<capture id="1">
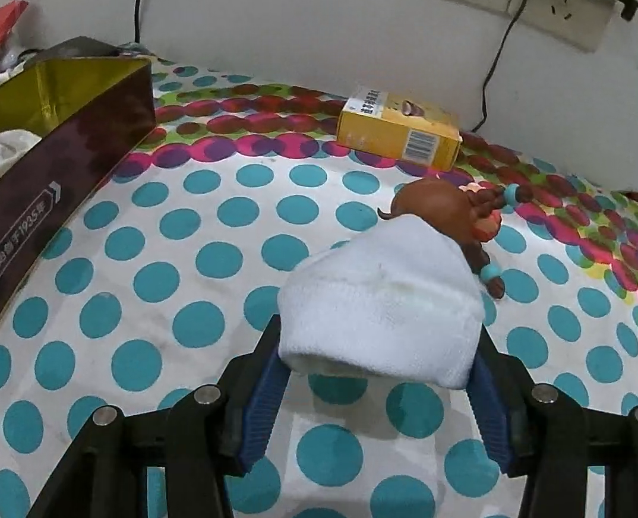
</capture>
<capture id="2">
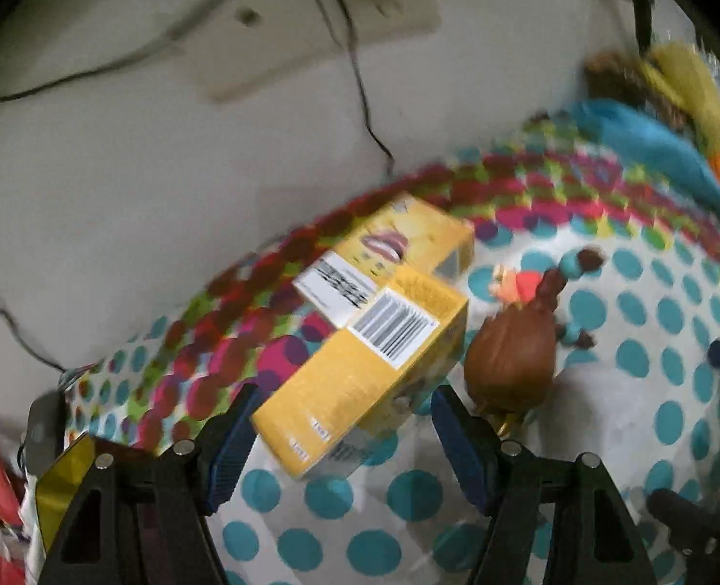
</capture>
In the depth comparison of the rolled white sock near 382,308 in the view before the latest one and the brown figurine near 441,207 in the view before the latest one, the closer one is the rolled white sock.
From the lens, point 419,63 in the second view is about 17 centimeters away.
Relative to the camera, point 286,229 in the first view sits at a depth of 20 centimeters.
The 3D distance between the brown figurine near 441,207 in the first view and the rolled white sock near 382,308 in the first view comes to 9 centimeters.
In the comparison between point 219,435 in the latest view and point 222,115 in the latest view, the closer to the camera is point 219,435 in the latest view.
